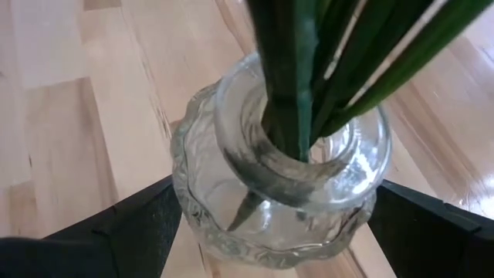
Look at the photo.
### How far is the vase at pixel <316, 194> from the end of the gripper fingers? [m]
0.041 m

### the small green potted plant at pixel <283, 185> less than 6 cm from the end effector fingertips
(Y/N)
Y

